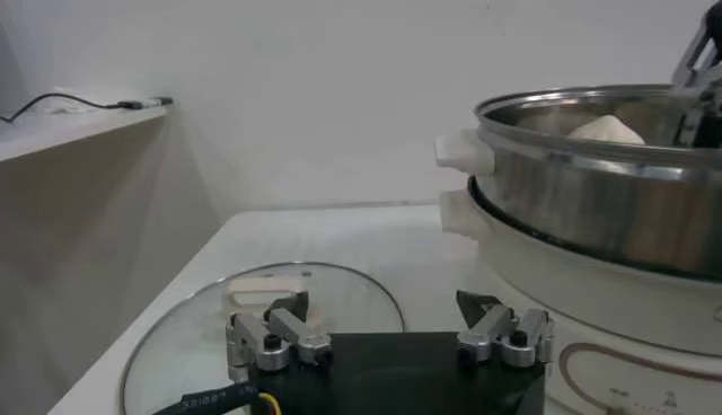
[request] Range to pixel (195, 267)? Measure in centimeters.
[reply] 55.2 cm
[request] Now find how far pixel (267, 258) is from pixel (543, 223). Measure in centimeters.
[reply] 40.8 cm
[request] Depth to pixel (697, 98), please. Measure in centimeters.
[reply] 22.0 cm
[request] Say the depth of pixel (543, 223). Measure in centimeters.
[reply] 25.5 cm
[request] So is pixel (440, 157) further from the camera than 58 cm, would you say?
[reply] no
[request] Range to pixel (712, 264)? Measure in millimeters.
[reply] 200 mm
